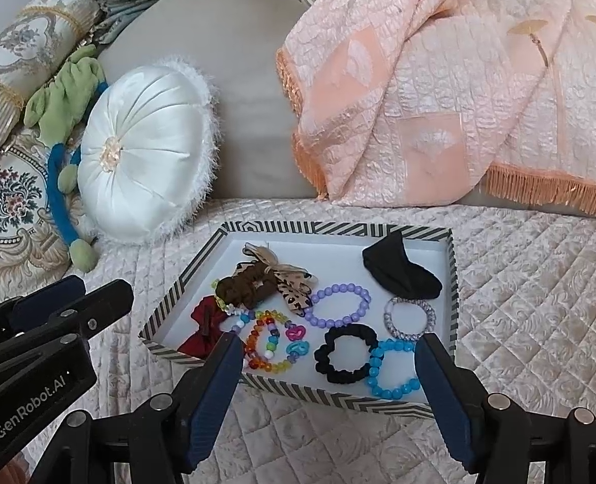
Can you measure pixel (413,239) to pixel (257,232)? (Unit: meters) 0.23 meters
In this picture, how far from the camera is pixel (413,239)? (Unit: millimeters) 378 millimeters
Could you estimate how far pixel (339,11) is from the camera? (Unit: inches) 17 inches
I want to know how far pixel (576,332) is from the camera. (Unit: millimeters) 224 millimeters
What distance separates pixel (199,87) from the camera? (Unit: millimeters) 524 millimeters
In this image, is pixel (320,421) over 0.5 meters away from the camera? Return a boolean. False
